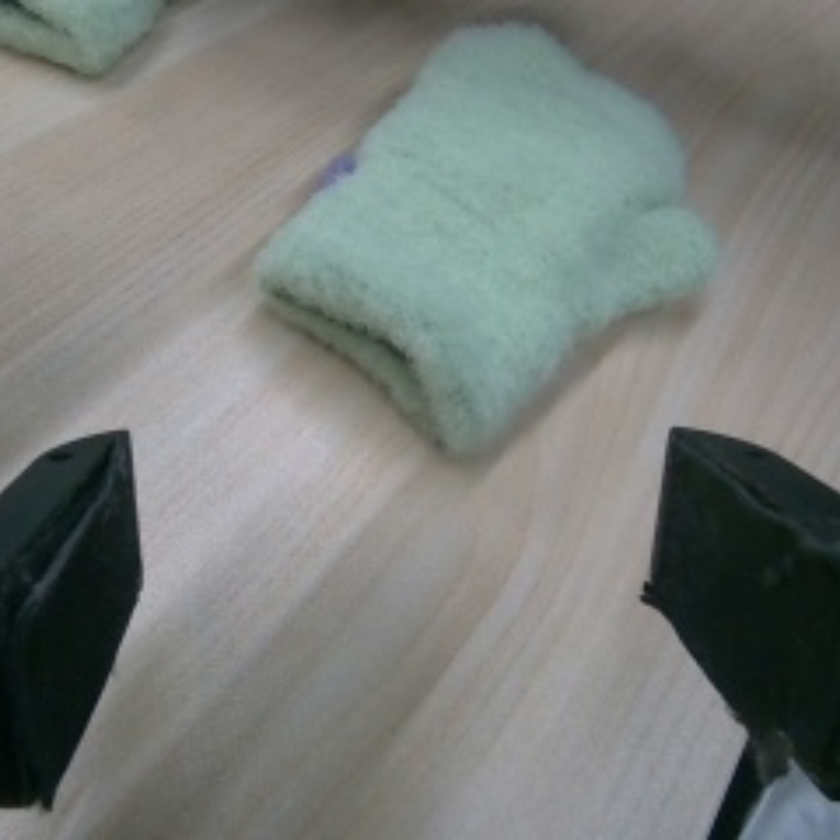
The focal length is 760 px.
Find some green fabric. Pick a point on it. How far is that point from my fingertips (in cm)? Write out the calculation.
Where the fingertips would meet: pixel (404, 470), depth ~ 11.4 cm
Green fabric: pixel (505, 232), depth ~ 16.0 cm
Ahead = object depth - fingertip depth = 16.0 - 11.4 = 4.6 cm
Right of the fingertips ~ 2.5 cm
Down from the fingertips ~ -4.7 cm
Distance = sqrt(ahead**2 + right**2 + down**2) = sqrt(4.6**2 + 2.5**2 + (-4.7)**2) = 7.0 cm
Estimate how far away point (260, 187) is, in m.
0.179
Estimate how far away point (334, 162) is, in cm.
18.8
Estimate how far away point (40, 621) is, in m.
0.068
